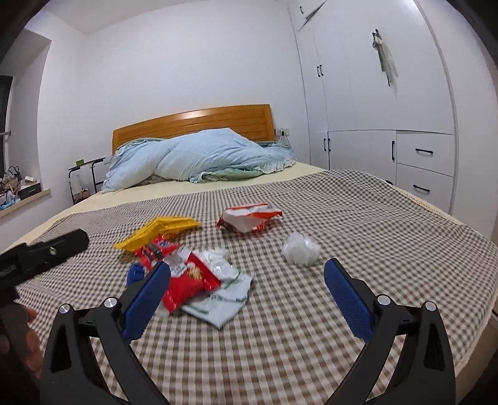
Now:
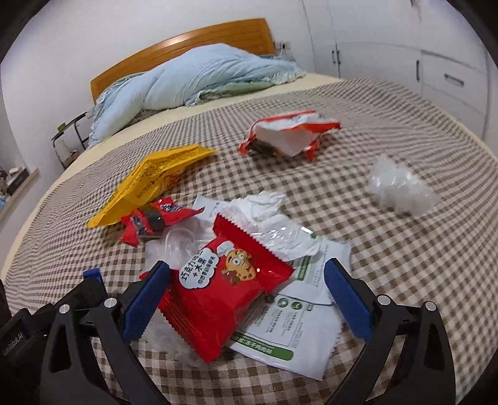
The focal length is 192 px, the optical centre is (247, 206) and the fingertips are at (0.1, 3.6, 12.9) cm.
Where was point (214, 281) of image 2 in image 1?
[182, 276]
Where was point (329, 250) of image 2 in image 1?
[245, 279]
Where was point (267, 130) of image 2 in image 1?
[230, 215]
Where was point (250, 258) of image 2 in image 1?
[201, 272]
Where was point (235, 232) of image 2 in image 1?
[198, 261]
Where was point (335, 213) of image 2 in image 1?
[257, 263]
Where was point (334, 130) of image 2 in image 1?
[280, 216]
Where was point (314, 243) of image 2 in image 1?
[235, 273]
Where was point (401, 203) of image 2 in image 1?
[299, 259]
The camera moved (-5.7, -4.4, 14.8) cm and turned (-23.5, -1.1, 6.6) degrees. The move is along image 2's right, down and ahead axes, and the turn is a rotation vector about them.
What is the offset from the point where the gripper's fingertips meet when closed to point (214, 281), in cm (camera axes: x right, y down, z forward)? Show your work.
Same point in image 1: (182, 276)
Lens distortion: too large to triangulate
Depth by eye ≈ 10.4 cm
Right of the camera ≈ -1.9 cm
Down from the camera ≈ 4.3 cm
From the fingertips = (right, down, depth) - fingertips = (-1.9, 4.3, 10.4) - (0.1, 3.6, 12.9) = (-2.0, 0.7, -2.5) cm
Between the fingers? maybe
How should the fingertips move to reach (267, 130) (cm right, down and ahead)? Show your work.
Same point in image 1: (230, 215)
Lens distortion: small
With the camera's turn undone = (230, 215) rotated by (23.5, 1.1, -6.6) degrees = (229, 135)
Parallax in x = 229 - 267 = -38 px
Pixels from centre = 229 - 247 = -18 px
Depth = (focal length × move right - pixels from centre × move ahead) / parallax = (192 × (-5.7) - (-18) × 14.8) / (-38) = (-1094.4 - (-266.4)) / (-38) = -828 / (-38) = 21.8 cm
Right of the camera ≈ 2.4 cm
Down from the camera ≈ -9.1 cm
From the fingertips = (right, down, depth) - fingertips = (2.4, -9.1, 21.8) - (0.1, 3.6, 12.9) = (2.3, -12.7, 8.9) cm
Between the fingers? no
